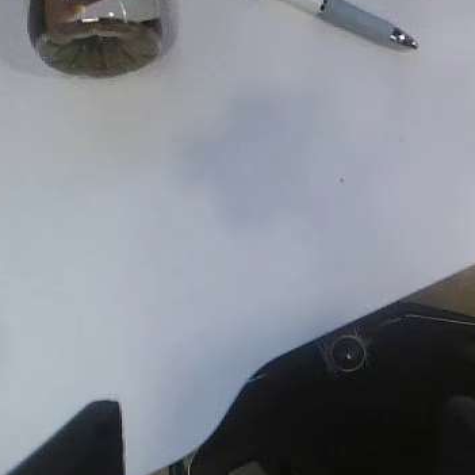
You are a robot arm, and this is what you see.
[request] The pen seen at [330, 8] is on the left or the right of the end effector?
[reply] My answer: right.
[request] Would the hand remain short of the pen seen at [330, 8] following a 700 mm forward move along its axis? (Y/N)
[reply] N
